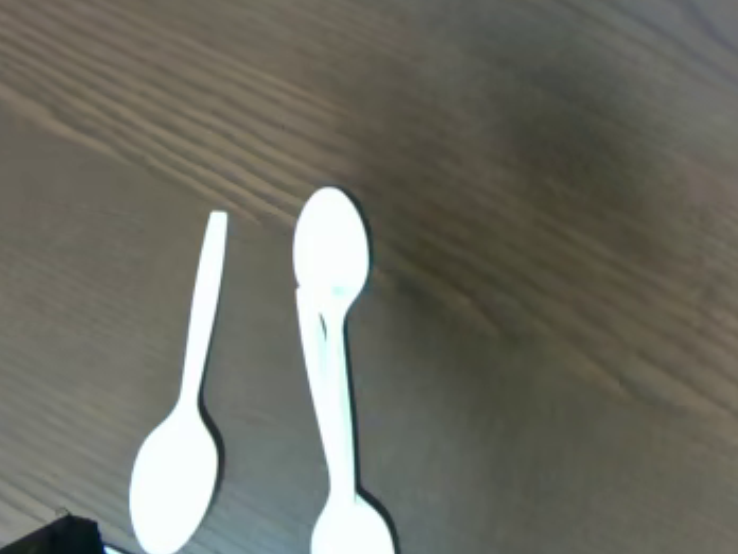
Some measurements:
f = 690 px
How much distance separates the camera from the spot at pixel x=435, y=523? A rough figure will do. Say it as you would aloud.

thirteen inches

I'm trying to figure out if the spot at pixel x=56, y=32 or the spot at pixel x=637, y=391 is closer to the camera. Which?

the spot at pixel x=637, y=391

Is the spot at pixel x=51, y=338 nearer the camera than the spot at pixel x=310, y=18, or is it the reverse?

the spot at pixel x=51, y=338

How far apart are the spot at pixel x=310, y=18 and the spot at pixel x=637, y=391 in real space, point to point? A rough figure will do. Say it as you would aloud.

eleven inches

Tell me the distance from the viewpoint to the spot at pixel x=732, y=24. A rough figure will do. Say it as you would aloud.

sixteen inches

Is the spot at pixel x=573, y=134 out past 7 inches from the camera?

yes

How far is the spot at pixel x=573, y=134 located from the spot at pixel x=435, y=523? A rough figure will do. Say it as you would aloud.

nine inches

